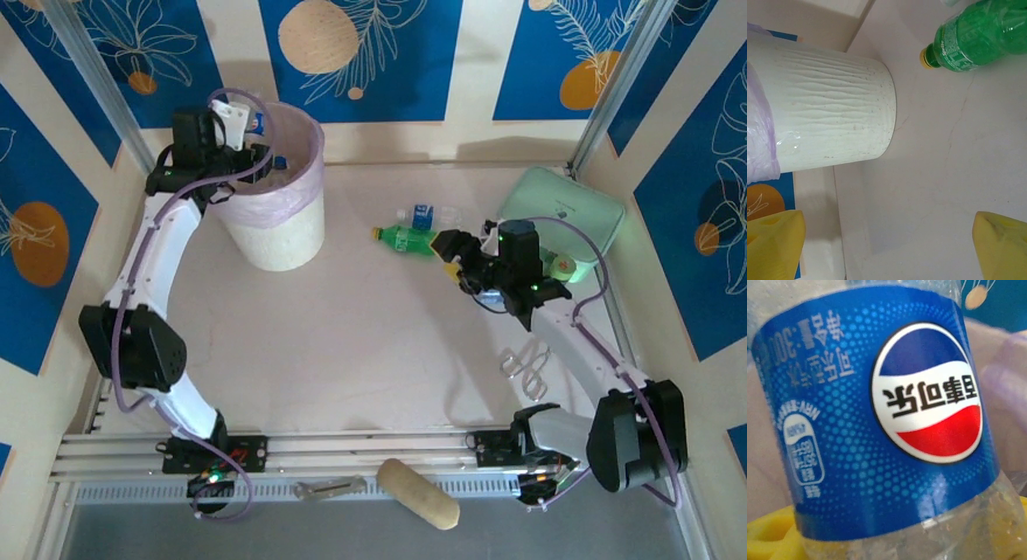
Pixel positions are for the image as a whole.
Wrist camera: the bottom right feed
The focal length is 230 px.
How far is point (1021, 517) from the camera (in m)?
0.062
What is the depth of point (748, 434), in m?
0.164
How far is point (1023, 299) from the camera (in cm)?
38.2
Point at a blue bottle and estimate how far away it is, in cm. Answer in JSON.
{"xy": [874, 426], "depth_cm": 5.1}
